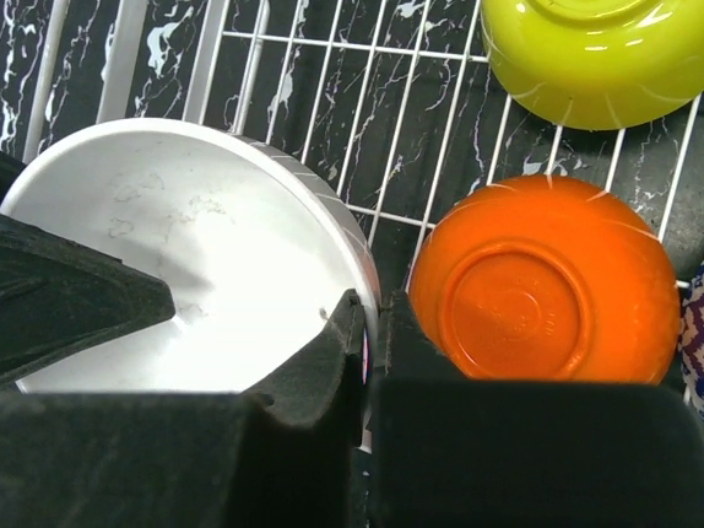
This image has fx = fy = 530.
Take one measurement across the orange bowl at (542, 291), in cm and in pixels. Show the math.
Physical size ≈ 10.3 cm
Edge pixels: (413, 274), (675, 281)
Size in the image = √((675 - 413)² + (281 - 274)²) = 262 px
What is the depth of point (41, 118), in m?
0.46
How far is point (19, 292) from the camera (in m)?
0.14
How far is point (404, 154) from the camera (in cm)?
32.0
